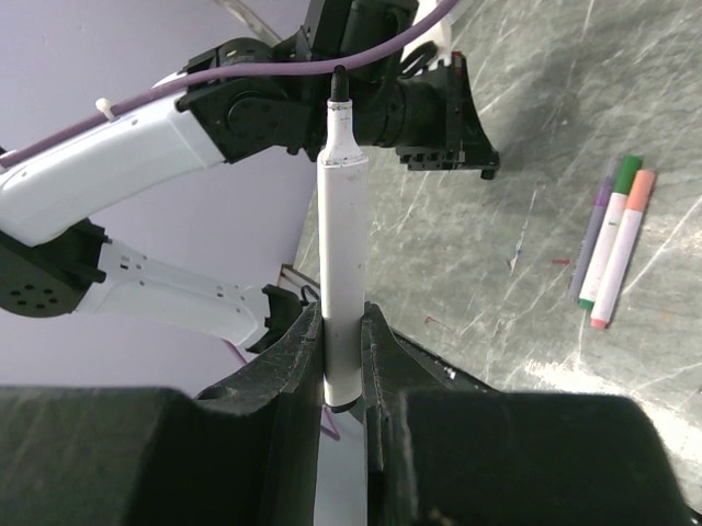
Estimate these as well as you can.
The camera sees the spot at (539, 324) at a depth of 376 mm.
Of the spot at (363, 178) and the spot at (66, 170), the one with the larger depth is the spot at (66, 170).
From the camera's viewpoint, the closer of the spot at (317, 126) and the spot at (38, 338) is the spot at (317, 126).
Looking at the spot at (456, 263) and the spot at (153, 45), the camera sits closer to the spot at (456, 263).
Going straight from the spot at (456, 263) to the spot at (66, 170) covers 365 mm.
